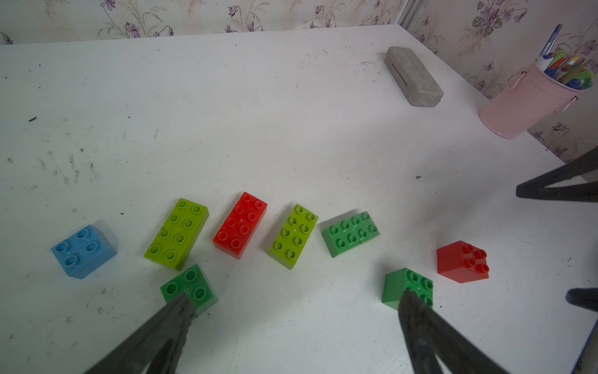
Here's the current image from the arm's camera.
How long is the grey block in actual size? Write numbers in words. Answer: one hundred seventy-one millimetres
Tell me how wide the grey block is. Write numbers in words. Answer: seventy-one millimetres
Tell me the distance between the grey block @ (422,91) and the red square @ (462,259). Write numbers in words. Answer: three hundred twenty-two millimetres
How far back from the lens is the green square @ (401,281)? Write numbers in words. Answer: two hundred twenty-two millimetres
What is the distance between the camera and the red square @ (462,259)? Write numbers in words. Answer: two hundred forty-six millimetres
From where this photo was taken, how far away is the grey block? Write numbers in words. Answer: four hundred twenty-eight millimetres
